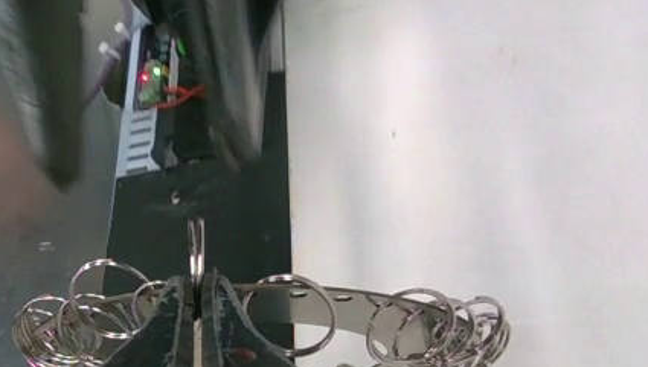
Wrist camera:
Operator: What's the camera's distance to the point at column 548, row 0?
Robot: That's 455 millimeters.
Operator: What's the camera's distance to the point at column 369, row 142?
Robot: That's 428 millimeters.
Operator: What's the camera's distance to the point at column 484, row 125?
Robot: That's 417 millimeters.
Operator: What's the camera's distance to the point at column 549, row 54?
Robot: That's 435 millimeters.
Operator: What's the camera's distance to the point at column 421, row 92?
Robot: That's 439 millimeters.
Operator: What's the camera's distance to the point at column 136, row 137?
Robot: That's 472 millimeters.
